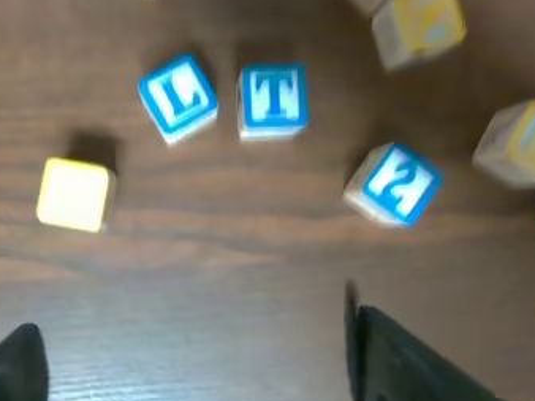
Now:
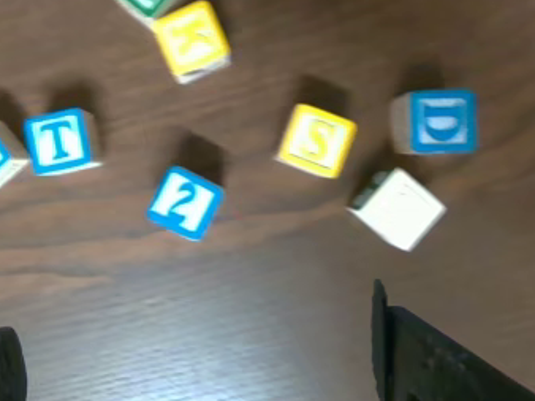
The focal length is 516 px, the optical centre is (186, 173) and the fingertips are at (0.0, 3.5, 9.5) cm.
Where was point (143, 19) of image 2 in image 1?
out of view
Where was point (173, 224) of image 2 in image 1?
[384, 205]
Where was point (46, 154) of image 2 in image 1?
[259, 108]
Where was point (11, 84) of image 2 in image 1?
[205, 36]
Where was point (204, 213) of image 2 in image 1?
[420, 197]
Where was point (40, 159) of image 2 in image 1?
[252, 112]
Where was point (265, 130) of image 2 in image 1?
[466, 129]
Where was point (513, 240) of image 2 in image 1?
out of view
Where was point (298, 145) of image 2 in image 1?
[526, 142]
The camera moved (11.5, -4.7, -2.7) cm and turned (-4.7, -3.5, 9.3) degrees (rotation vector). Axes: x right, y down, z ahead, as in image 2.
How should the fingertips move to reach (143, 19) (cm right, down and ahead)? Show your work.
In image 1: out of view, so can't triangulate
Depth by eye ≈ 27.6 cm
Right of the camera = (x - centre x) · depth / focal length = (143 - 186) · 27.6 / 516 = -2.3 cm
Down from the camera = (y - centre y) · depth / focal length = (19 - 173) · 27.6 / 516 = -8.2 cm
Offset = (right, down, depth) - fingertips = (-2.3, -8.2, 27.6) - (0.0, 3.5, 9.5) = (-2.3, -11.7, 18.1) cm
Between the fingers? no
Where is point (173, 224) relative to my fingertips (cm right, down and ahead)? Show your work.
In image 1: (384, 205)
Lens distortion: small
With the camera's turn undone = (384, 205) rotated by (4.7, 3.5, -9.3) degrees = (420, 127)
Shift in x = 420 - 173 = 247 px
Pixels from centre = 420 - 186 = 234 px
Depth = (focal length · move right - pixels from centre · move ahead) / shift = (516 · 11.5 - 234 · (-2.7)) / 247 = (5934 - (-631.8)) / 247 = 6565.8 / 247 = 26.6 cm
Right of the camera = (x - centre x) · depth / focal length = (173 - 186) · 26.6 / 516 = -0.7 cm
Down from the camera = (y - centre y) · depth / focal length = (224 - 173) · 26.6 / 516 = 2.6 cm
Offset = (right, down, depth) - fingertips = (-0.7, 2.6, 26.6) - (0.0, 3.5, 9.5) = (-0.7, -0.9, 17.1) cm
Between the fingers? no
